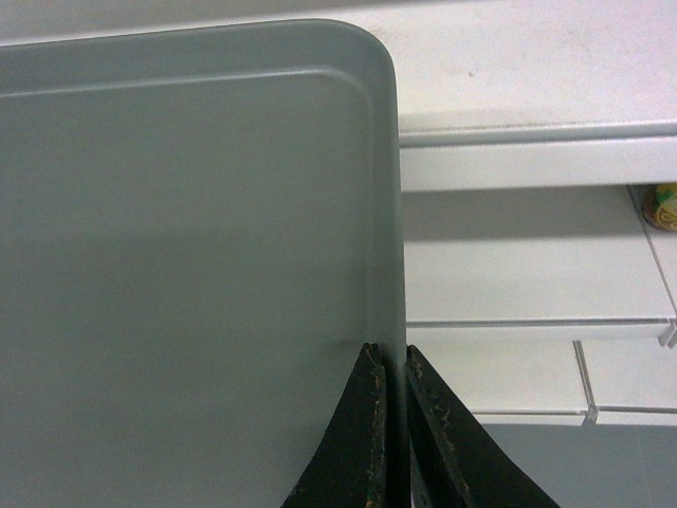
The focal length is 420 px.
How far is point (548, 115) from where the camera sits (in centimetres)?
24.7

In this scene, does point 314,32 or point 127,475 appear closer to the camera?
point 127,475

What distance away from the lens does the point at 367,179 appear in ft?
0.440

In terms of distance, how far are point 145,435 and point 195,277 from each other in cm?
4.3

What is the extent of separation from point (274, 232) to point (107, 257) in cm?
5.3

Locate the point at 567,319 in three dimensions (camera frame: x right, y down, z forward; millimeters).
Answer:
(259, 69, 491)

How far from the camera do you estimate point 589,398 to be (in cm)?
68.5

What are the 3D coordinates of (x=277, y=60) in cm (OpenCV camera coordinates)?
(-2.6, -7.5, 15.9)

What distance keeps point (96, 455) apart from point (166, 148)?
0.328 ft

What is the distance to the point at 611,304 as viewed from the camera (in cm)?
49.4

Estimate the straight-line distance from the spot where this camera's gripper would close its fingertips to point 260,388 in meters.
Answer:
0.032

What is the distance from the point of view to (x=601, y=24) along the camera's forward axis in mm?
284

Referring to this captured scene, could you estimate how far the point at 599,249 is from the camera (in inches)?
20.93

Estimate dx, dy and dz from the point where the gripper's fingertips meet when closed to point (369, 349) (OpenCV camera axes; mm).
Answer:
(-4, -4, -11)

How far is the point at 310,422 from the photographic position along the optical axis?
3.94 inches

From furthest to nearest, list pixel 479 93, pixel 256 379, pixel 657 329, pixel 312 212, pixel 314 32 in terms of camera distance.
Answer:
1. pixel 657 329
2. pixel 479 93
3. pixel 314 32
4. pixel 312 212
5. pixel 256 379

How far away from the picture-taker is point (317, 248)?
123 mm

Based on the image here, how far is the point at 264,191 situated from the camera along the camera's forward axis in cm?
13.5

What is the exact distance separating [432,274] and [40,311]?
0.460 m

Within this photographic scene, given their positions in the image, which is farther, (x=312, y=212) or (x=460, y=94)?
(x=460, y=94)

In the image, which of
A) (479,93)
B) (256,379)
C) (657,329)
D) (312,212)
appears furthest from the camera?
(657,329)

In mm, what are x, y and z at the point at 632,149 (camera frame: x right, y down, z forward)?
(163, -63, 238)

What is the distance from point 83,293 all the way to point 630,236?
0.605 metres

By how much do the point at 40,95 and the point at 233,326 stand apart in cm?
14.3

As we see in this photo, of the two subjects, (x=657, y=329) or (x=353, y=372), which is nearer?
(x=353, y=372)

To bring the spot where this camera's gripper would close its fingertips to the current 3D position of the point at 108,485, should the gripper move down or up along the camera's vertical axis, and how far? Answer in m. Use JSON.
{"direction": "down", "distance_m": 0.030}

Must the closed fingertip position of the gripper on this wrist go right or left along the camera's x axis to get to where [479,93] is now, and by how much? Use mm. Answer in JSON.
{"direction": "right", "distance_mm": 75}
